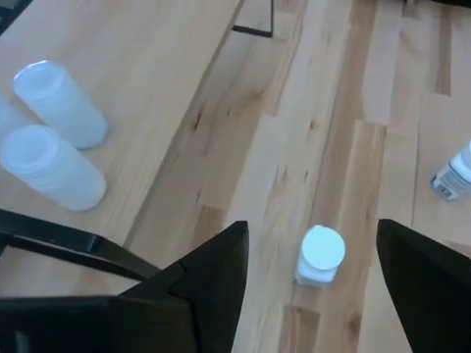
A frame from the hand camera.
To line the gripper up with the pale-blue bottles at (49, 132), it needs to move 14.7 centimetres left.
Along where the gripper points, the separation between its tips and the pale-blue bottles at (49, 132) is 8.5 centimetres.
